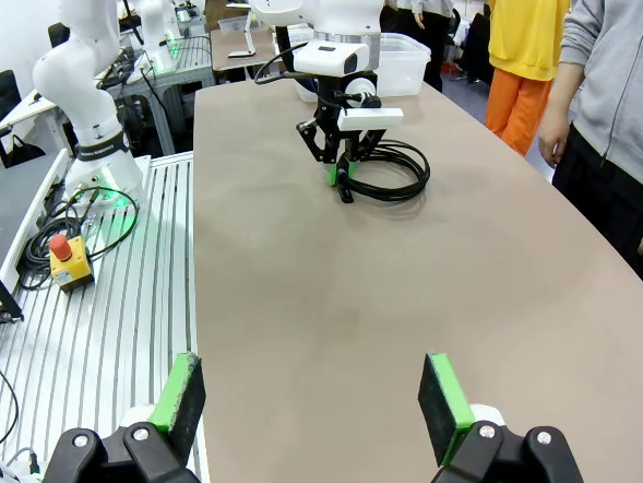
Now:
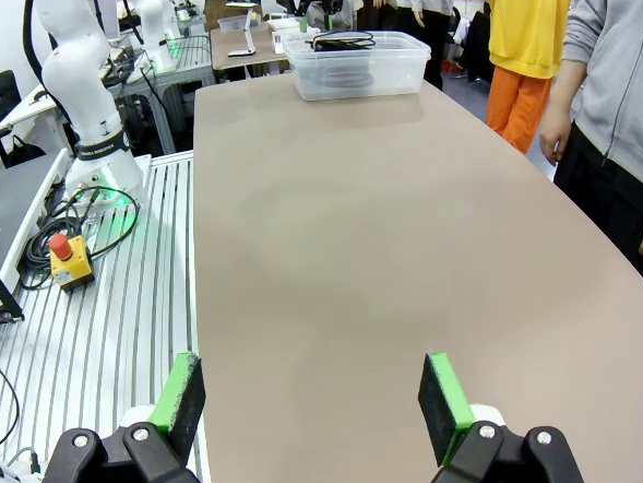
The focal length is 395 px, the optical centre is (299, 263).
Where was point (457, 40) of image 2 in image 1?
[457, 42]
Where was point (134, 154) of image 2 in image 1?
[134, 155]
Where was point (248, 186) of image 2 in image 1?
[248, 187]
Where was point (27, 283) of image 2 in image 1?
[27, 283]
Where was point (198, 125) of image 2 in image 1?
[197, 126]
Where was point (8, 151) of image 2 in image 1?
[7, 151]
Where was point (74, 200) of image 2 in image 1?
[74, 200]
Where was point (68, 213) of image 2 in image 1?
[67, 213]
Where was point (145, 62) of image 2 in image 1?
[145, 63]
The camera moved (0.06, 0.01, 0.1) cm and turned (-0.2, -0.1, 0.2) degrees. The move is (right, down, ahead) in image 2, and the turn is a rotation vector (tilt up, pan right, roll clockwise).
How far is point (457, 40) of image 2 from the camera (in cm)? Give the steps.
In image 1: (457, 42)
Lens distortion: too large to triangulate
Depth ~ 340.0 cm
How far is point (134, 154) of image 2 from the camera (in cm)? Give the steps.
In image 1: (134, 155)
Lens distortion: too large to triangulate
Depth ~ 224.8 cm
